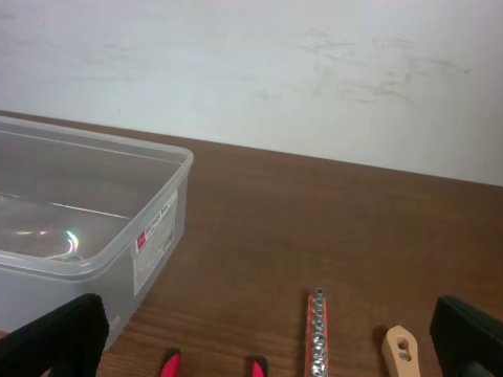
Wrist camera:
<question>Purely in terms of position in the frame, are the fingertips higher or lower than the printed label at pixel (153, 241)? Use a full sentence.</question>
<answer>The fingertips are lower in the frame.</answer>
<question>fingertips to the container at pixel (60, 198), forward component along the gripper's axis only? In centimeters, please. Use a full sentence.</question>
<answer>Only counting the approach direction, the container at pixel (60, 198) is forward of the fingertip plane by 28.9 cm.</answer>
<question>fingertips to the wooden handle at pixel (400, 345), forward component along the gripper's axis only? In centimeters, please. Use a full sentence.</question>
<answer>Only counting the approach direction, the wooden handle at pixel (400, 345) is forward of the fingertip plane by 13.0 cm.</answer>
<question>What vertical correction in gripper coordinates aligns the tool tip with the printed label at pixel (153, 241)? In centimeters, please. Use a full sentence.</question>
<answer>For the arm to point straight at the printed label at pixel (153, 241), its up/down shift in the end effector's frame is 8.5 cm down.</answer>
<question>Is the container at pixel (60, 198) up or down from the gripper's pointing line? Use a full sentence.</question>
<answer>For pointing at the container at pixel (60, 198), the required vertical shift in the gripper's own frame is down.</answer>
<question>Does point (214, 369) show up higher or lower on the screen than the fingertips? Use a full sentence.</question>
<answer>Point (214, 369) is lower in the shot.</answer>
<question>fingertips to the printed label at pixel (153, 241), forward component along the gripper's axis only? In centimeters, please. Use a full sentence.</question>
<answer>Only counting the approach direction, the printed label at pixel (153, 241) is forward of the fingertip plane by 16.3 cm.</answer>
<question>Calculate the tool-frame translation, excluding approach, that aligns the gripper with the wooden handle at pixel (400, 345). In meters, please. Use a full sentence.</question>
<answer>The in-plane displacement from the gripper axis to the wooden handle at pixel (400, 345) amounts to 0.109 m to the right and 0.165 m down.</answer>
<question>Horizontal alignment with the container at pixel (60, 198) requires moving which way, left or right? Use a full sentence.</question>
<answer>The container at pixel (60, 198) lies to the gripper's left.</answer>
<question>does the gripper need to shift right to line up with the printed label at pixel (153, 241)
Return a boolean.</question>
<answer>false</answer>
